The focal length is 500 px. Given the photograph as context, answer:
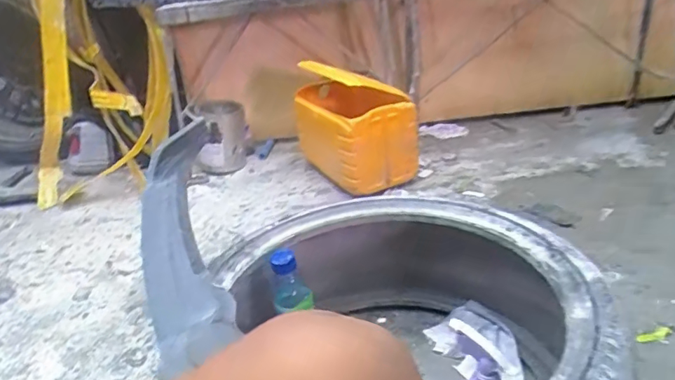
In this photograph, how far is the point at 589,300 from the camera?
0.627 metres

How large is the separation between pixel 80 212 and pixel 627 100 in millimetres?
1850

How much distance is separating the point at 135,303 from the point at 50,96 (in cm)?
96.4

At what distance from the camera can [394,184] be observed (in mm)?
1489

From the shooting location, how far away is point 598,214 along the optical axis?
1199 millimetres

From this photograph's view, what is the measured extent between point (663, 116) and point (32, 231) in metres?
1.923

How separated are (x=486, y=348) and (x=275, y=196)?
95.2 cm

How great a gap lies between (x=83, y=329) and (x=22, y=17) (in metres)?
1.536

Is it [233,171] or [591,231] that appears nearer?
[591,231]

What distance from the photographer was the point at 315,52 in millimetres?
1736

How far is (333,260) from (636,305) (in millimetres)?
564

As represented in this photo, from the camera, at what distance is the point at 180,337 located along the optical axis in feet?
2.096

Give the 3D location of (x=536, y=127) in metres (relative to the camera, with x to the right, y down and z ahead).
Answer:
(0.697, -0.219, 1.768)

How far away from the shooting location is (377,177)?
1.472m

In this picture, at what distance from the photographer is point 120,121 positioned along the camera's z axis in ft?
5.956

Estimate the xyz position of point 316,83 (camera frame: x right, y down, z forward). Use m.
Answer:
(-0.067, -0.338, 1.606)

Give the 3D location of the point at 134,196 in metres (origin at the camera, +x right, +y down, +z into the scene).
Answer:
(-0.650, 0.021, 1.614)

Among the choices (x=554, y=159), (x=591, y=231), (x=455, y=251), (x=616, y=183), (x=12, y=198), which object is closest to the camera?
(x=455, y=251)

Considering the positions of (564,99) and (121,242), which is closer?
(121,242)

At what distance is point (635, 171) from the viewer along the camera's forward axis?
1.343m

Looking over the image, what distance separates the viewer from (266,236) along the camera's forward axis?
84.6 centimetres

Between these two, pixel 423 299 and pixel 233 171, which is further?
pixel 233 171

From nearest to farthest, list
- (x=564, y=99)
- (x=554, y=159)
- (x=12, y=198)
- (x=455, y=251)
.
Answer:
(x=455, y=251)
(x=554, y=159)
(x=12, y=198)
(x=564, y=99)
